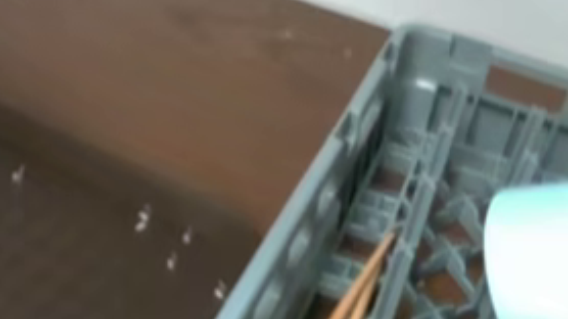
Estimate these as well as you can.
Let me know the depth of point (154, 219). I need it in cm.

43.7 cm

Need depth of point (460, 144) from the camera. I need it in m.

0.506 m

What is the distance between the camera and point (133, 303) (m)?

0.387 m

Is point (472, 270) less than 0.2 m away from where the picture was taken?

No

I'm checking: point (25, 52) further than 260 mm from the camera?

Yes

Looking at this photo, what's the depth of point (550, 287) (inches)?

11.3 in

